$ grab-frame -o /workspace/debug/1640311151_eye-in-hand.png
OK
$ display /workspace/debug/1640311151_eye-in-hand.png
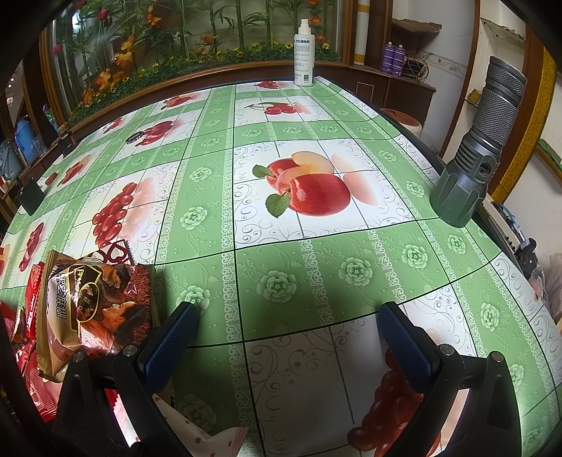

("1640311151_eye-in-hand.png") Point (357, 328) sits 10.7cm from the camera.
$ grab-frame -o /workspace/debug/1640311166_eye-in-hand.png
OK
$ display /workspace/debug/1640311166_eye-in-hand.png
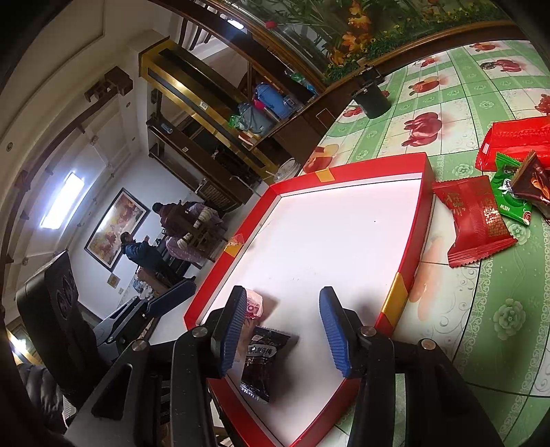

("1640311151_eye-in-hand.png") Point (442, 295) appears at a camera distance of 11.6cm.
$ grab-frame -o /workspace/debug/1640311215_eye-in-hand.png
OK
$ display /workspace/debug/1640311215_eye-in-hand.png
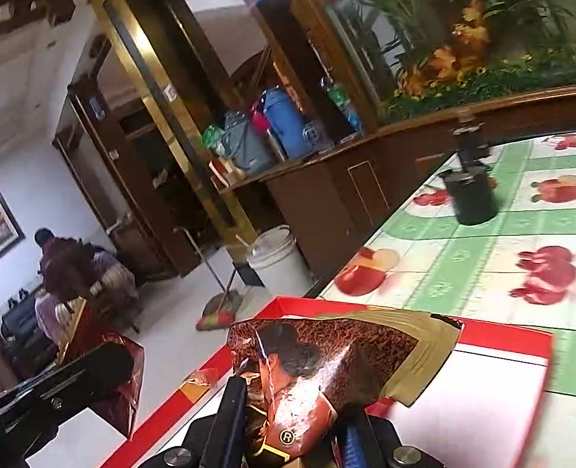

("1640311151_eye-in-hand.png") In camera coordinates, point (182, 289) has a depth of 12.1cm.
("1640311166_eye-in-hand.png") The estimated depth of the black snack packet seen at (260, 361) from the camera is 14.7cm.
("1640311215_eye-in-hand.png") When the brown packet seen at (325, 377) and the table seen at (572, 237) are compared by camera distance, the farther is the table.
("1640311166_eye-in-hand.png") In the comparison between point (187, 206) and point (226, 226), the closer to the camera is point (187, 206).
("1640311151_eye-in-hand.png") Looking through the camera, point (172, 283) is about 12.4cm away.
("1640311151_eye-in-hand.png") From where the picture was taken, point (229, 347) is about 10.2cm away.
